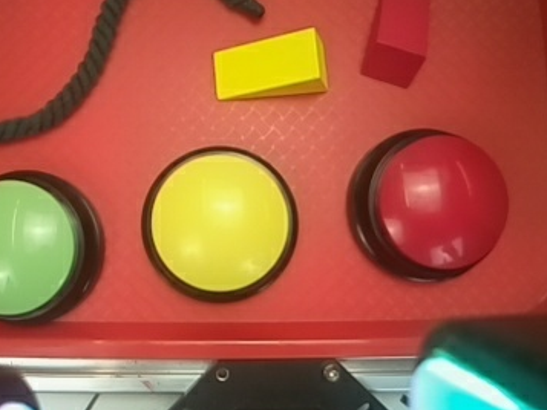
Q1. How far does the camera sit from the point at (406, 322)?
A1. 30.3 centimeters

Q2. How far does the camera sit from the red button at pixel (437, 201)?
A2. 27.4 centimeters

Q3. How far does the camera sit from the red wedge block at pixel (397, 34)?
A3. 30.0 centimeters

Q4. How far does the camera sit from the point at (305, 343)?
A4. 28.4 centimeters

Q5. How far does the camera sit from the yellow button at pixel (221, 221)?
A5. 26.1 centimeters

Q6. How far does the camera sit from the pale green button at pixel (16, 247)?
A6. 25.0 centimeters

